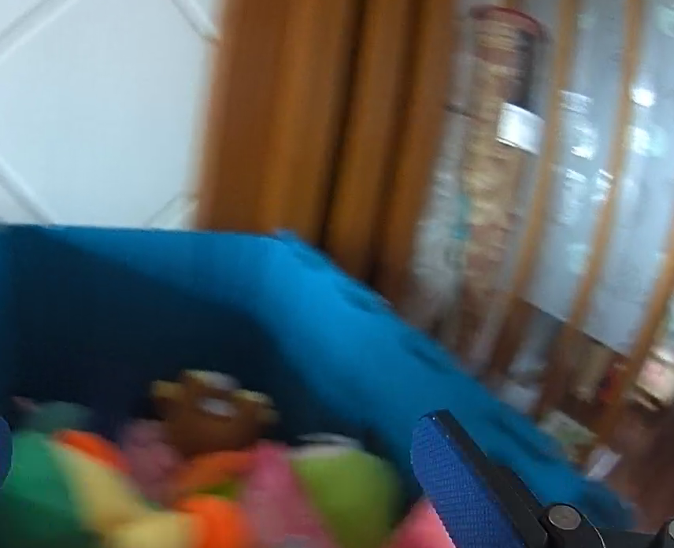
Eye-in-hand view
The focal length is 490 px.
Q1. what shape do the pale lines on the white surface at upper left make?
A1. diamond / diagonal lattice

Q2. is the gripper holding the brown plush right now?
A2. no

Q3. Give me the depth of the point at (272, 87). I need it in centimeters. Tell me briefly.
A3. Estimated at 69.2 centimetres.

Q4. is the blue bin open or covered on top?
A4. open

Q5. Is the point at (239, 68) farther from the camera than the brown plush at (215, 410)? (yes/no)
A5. yes

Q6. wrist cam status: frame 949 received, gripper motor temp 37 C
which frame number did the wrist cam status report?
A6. 949

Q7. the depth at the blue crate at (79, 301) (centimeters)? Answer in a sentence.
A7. I'd say 50.7 centimetres.

